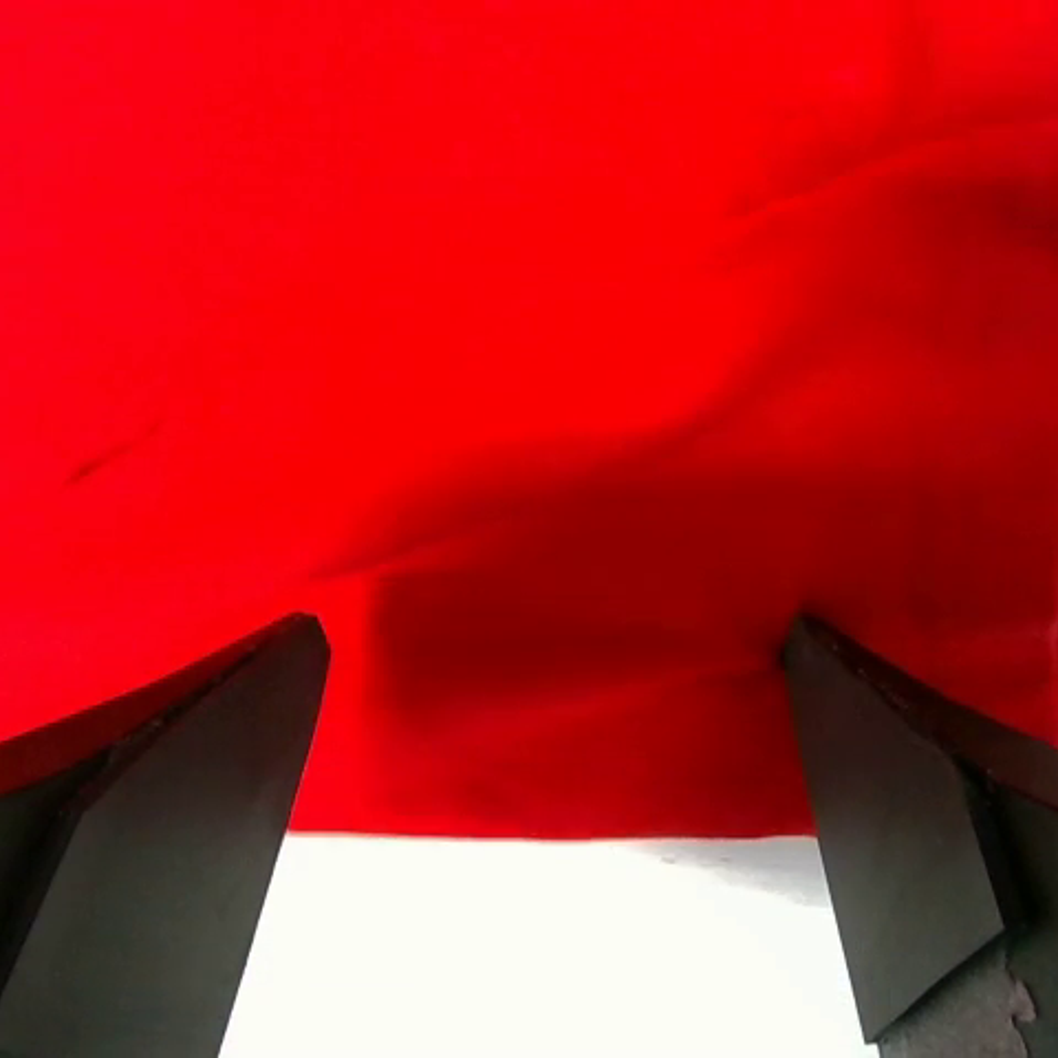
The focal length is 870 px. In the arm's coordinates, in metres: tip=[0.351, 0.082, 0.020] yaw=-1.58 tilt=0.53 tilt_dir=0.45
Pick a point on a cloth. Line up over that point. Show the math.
Cloth: pixel (554, 347)
Where the gripper would land: (554, 638)
Offset right in the picture ≈ 0.001 m
Offset up in the picture ≈ 0.050 m
Picture right, in the arm's axes = (cos(yaw), sin(yaw)) = (cos(-1.58), sin(-1.58)) = (-0.009, -1.000)
Picture up, in the arm's axes = (-sin(yaw), cos(yaw)) = (1.000, -0.009)
Move = offset right * picture right + offset up * picture up = 0.001 * (-0.009, -1.000) + 0.050 * (1.000, -0.009) = (0.050, -0.001) m
Target = tip + move = (0.351, 0.082) + (0.050, -0.001) = (0.401, 0.081) m
Distance to move = sqrt(0.050^2 + (-0.001)^2) = 0.050 m
Lined up before moving (within 0.02 m)? 0.050 >= 0.02, so no
